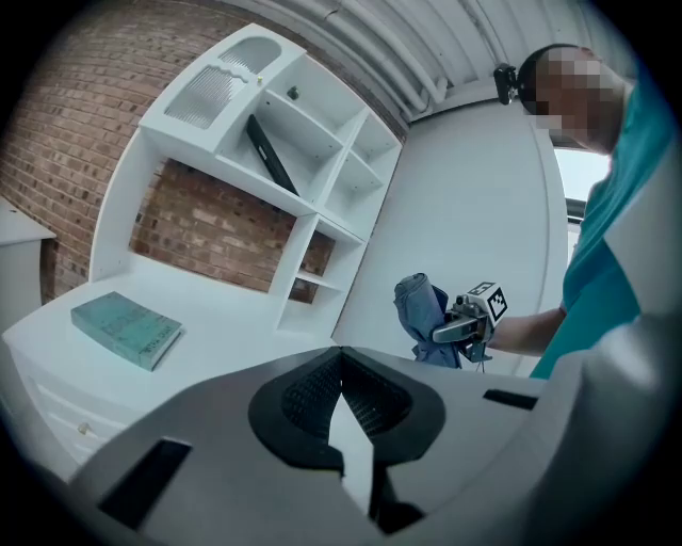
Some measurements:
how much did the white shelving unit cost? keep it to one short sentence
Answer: i can't tell what it cost from a photo.
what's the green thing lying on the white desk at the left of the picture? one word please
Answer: book
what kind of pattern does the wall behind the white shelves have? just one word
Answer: brick
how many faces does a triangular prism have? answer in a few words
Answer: it has five faces
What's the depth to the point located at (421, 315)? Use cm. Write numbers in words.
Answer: twenty-five centimetres
